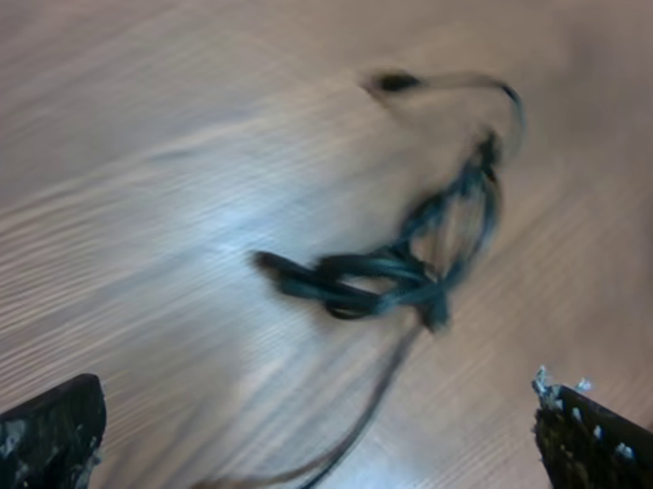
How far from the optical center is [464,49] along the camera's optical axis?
1.246ft

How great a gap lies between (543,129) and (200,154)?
28.9 cm

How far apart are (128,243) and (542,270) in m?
0.311

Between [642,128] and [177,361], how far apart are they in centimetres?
45.4

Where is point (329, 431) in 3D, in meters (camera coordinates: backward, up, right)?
(-0.292, -0.124, 0.002)

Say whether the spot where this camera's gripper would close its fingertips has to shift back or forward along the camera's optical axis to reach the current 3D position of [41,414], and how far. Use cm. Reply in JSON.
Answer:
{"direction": "back", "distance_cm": 2.1}

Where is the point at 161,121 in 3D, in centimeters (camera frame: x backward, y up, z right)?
(-30.5, 8.5, -11.4)

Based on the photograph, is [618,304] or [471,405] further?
[618,304]

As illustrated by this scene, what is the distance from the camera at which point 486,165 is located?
362 millimetres

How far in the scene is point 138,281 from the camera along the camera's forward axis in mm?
281

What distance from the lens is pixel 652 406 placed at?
35.7 cm

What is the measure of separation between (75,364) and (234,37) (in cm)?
25.1

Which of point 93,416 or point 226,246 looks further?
point 226,246

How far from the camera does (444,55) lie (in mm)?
373

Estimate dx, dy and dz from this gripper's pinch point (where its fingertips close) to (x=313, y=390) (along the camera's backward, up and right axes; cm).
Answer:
(-19.9, -6.4, -0.8)

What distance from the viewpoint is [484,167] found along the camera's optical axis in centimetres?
36.1

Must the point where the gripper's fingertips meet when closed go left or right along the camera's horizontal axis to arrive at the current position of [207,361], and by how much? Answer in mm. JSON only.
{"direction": "left", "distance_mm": 75}

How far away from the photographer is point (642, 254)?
0.384m

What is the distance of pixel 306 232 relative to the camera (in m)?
0.314

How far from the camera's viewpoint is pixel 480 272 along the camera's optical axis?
34.2 centimetres

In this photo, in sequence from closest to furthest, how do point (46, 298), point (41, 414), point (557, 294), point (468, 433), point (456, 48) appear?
point (41, 414), point (46, 298), point (468, 433), point (557, 294), point (456, 48)

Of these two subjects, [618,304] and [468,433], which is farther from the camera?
[618,304]

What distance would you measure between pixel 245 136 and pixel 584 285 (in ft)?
0.975

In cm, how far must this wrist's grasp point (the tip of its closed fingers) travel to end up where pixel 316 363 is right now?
20.8

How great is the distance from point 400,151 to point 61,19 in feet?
0.843

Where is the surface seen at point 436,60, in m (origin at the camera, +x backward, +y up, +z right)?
(-0.370, 0.155, 0.092)

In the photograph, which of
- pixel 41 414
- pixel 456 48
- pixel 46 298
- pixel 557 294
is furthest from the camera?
pixel 456 48
